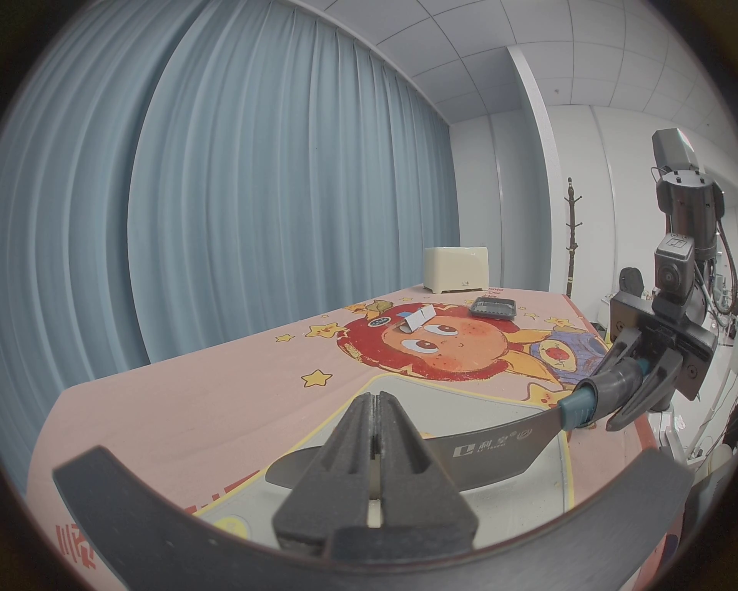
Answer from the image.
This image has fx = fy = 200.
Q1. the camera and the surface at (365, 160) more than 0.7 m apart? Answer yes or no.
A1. Yes.

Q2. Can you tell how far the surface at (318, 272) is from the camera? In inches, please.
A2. Looks like 40.2 in.

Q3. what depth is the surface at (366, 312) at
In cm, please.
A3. Looks like 49.9 cm.

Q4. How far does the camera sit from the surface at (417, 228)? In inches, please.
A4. It's roughly 70.3 in from the lens.

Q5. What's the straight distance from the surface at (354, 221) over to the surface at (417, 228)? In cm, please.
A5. Roughly 80.1 cm in a straight line.

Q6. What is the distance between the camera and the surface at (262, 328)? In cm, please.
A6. Roughly 84.0 cm from the viewpoint.

